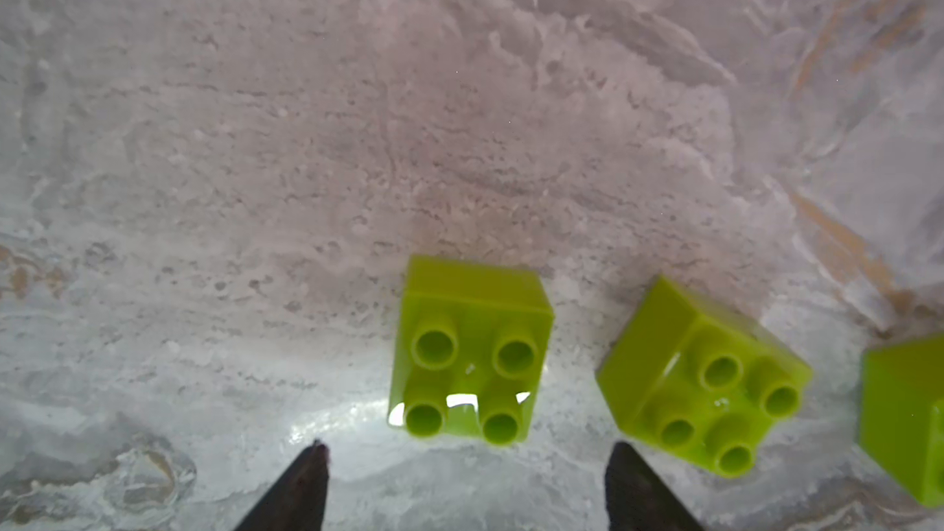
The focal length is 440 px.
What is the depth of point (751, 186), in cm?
10.4
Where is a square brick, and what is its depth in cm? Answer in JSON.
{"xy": [470, 349], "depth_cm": 9.0}
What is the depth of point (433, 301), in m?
0.09
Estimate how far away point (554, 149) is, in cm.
10.0
